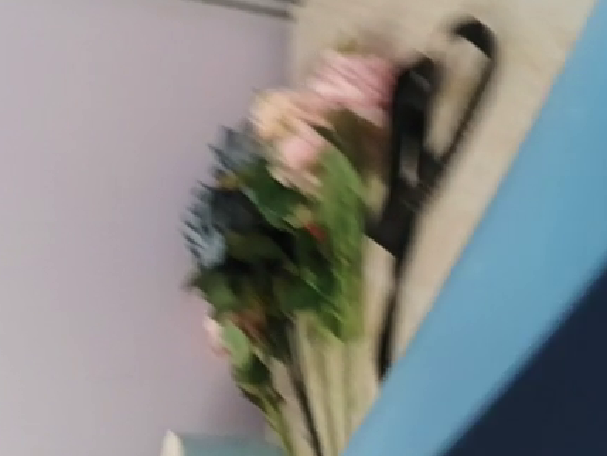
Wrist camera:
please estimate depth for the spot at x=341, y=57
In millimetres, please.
~540 millimeters

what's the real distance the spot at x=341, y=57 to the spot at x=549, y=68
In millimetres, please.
~193 millimeters

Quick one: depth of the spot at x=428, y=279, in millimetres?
~482 millimeters

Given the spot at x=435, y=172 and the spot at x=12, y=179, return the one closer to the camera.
the spot at x=435, y=172

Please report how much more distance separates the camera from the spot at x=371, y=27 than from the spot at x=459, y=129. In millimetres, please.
~145 millimeters

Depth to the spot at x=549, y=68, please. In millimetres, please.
~383 millimeters

